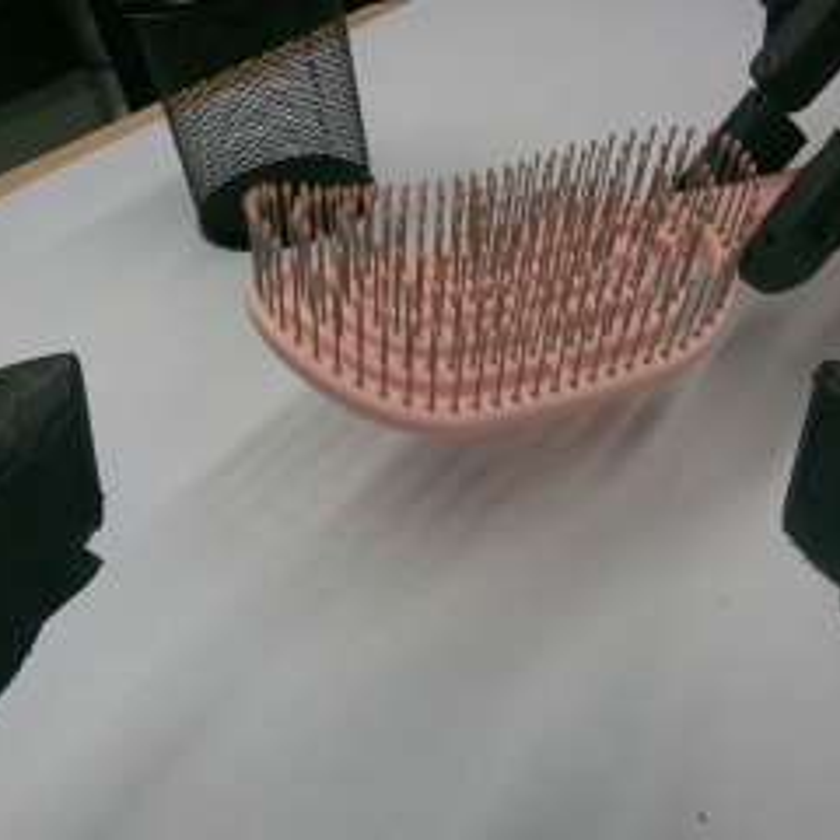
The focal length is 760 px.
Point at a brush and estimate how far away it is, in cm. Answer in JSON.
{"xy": [477, 302], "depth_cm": 18.1}
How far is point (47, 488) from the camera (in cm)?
8.1
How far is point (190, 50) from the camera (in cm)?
27.3
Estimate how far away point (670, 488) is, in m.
0.191
